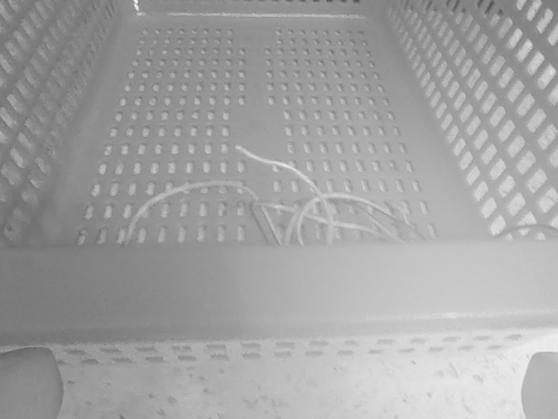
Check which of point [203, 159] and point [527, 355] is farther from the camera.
Point [203, 159].
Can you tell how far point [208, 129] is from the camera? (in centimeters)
26.6 cm.
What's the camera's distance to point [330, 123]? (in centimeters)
27.0 cm.
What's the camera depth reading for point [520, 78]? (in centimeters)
20.2 cm.
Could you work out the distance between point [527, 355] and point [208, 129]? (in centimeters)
19.1 cm.
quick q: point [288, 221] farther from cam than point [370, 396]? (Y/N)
Y.
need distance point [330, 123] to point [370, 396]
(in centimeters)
15.5 cm.
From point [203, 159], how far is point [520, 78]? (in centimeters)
15.5 cm.
